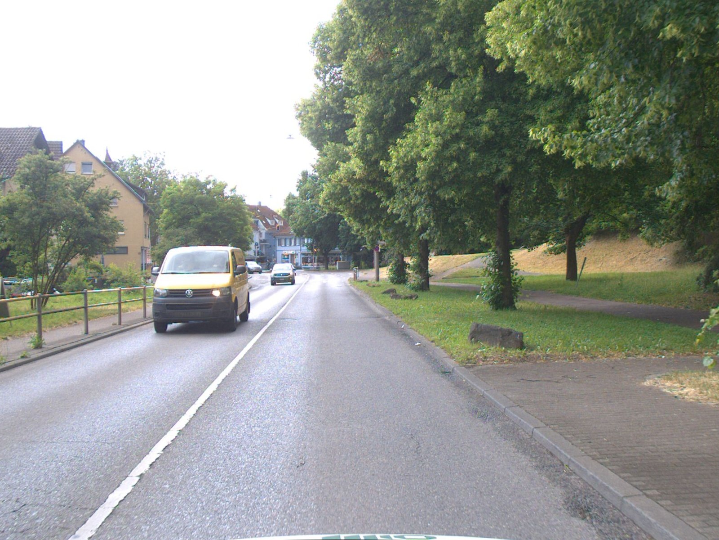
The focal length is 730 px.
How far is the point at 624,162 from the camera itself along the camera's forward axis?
8.39 m

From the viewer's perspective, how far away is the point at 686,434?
6293mm

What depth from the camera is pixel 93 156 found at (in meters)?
67.4

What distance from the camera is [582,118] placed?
1571 centimetres

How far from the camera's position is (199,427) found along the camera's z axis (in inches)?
273

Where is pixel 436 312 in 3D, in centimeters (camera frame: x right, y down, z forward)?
(211, 110, 2003)

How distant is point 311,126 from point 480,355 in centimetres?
2298

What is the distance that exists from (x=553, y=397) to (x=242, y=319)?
434 inches

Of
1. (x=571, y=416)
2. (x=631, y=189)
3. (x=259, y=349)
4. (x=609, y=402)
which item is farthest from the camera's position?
(x=631, y=189)

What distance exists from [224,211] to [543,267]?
2825cm

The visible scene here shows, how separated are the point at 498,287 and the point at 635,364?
10281 mm

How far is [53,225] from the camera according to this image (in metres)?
21.2

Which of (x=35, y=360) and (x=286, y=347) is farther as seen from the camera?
(x=286, y=347)

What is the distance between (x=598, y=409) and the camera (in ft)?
24.6

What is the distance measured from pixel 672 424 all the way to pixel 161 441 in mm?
4619

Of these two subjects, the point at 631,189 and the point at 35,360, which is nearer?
the point at 35,360

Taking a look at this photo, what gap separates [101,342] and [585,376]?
9590 millimetres

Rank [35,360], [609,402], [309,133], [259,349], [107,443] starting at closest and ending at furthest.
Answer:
[107,443]
[609,402]
[35,360]
[259,349]
[309,133]

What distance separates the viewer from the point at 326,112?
32.6 metres

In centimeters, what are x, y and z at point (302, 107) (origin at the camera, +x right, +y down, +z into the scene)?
(-263, -713, 3335)

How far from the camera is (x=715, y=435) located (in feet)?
20.1

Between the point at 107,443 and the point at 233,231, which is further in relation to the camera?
the point at 233,231

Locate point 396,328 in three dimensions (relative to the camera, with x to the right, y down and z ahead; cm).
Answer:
(87, 133, 1723)
